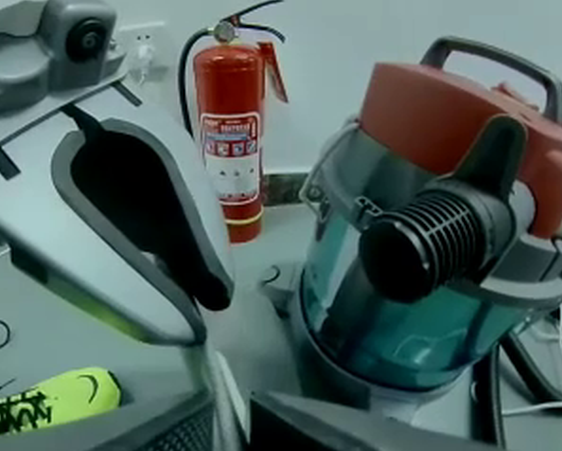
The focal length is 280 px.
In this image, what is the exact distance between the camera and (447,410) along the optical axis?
405 millimetres

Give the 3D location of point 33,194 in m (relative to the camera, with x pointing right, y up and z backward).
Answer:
(-0.078, 0.012, -0.070)

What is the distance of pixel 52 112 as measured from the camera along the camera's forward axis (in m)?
0.08

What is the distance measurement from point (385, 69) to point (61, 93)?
0.763ft

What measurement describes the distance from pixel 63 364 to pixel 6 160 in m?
0.49

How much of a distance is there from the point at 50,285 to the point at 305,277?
0.37 m

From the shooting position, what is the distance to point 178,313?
0.314 feet

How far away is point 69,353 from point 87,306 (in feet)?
1.57

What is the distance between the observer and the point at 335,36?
56.4cm

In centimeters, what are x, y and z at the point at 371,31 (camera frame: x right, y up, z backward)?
(20.9, 42.3, -57.0)

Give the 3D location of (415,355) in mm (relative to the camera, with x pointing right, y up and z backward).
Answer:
(163, -148, -308)

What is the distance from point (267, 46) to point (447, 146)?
1.304ft

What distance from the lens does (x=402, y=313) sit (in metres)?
0.29

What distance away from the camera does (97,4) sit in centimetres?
7.9

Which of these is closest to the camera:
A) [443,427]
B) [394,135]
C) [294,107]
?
[394,135]

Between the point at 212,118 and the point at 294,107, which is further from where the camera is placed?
the point at 294,107

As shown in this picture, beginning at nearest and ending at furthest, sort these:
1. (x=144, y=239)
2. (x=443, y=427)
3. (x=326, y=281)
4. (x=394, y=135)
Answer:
(x=144, y=239) < (x=394, y=135) < (x=326, y=281) < (x=443, y=427)

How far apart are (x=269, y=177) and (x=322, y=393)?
517 mm

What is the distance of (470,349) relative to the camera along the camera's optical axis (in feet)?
0.96

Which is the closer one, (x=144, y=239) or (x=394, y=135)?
(x=144, y=239)

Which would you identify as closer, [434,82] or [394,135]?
[434,82]

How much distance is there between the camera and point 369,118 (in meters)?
0.24

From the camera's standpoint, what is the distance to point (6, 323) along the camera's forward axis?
395mm
